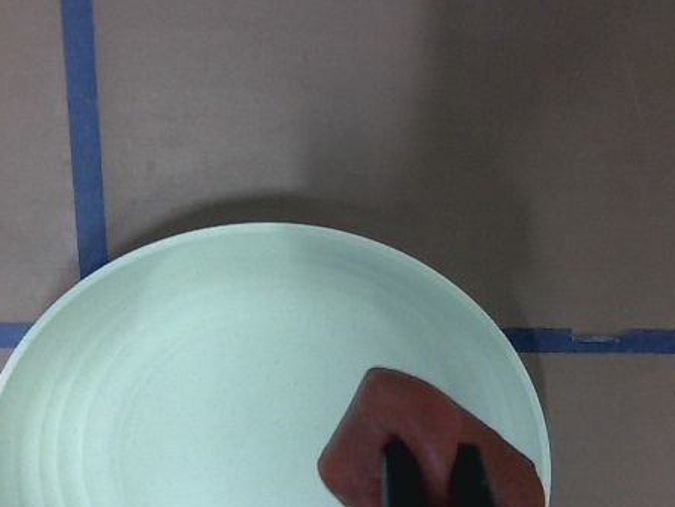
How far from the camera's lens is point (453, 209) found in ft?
0.83

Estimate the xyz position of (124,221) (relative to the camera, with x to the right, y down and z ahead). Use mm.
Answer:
(-75, -11, 252)

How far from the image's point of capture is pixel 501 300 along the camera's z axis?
0.26 m

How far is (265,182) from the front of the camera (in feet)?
0.82

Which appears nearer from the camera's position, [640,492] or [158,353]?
[158,353]

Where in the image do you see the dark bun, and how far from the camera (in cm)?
(371, 427), 16.0 cm

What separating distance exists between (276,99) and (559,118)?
10.0 cm

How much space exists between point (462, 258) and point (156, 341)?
11.5cm

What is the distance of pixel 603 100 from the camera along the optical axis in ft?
0.80

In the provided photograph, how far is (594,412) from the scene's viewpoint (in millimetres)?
275

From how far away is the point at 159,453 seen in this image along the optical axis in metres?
0.27

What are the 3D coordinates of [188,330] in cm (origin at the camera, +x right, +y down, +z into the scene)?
(-5.3, 2.8, 25.6)

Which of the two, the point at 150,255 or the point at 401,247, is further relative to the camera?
the point at 401,247

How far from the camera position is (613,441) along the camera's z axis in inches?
10.94

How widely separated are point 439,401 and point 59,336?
0.449 ft

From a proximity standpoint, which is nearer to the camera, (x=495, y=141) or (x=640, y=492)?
(x=495, y=141)

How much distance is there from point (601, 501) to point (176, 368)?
0.18m

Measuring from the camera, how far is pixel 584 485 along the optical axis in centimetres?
28.3

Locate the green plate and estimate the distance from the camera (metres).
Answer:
[189, 389], 0.263 metres
